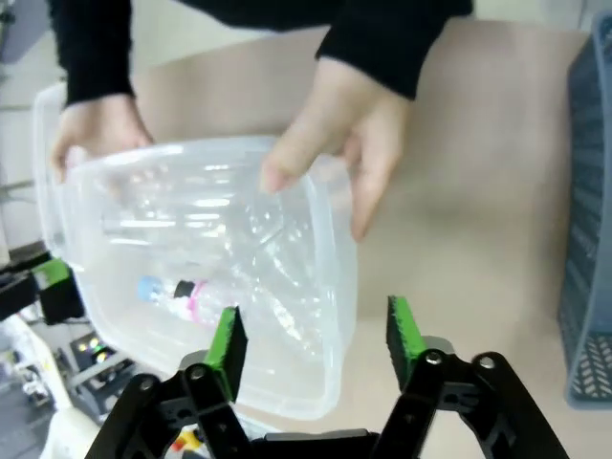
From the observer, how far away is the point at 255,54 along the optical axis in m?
0.39

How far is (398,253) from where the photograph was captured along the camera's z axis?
367 mm

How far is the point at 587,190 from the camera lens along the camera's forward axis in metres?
0.22

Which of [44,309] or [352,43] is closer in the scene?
[352,43]

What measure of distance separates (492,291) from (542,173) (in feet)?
0.43

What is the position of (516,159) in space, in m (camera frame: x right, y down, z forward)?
(0.204, -0.075, 0.289)

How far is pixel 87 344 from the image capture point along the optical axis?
189.3 cm

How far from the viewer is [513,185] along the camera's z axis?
11.64 inches

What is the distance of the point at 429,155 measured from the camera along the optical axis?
328mm

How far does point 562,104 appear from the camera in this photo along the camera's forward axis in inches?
9.93

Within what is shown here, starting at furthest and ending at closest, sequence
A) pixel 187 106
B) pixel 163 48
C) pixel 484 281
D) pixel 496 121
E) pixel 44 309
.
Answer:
pixel 163 48 > pixel 44 309 > pixel 187 106 > pixel 484 281 > pixel 496 121

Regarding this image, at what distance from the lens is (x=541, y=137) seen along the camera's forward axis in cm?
27.1

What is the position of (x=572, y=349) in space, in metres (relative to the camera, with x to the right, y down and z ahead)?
(0.222, 0.095, 0.218)

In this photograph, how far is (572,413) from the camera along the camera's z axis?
29.9cm

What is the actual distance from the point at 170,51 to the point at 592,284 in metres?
1.81

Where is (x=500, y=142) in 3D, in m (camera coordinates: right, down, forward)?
(0.189, -0.091, 0.292)

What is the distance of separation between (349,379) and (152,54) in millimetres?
1792

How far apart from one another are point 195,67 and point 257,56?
0.354 ft

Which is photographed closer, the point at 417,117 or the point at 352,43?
the point at 352,43

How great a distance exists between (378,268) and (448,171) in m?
0.13

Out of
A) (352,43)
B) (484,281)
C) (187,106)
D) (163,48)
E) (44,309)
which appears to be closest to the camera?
(352,43)

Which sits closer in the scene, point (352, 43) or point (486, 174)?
point (352, 43)

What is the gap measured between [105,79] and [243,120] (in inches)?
7.13
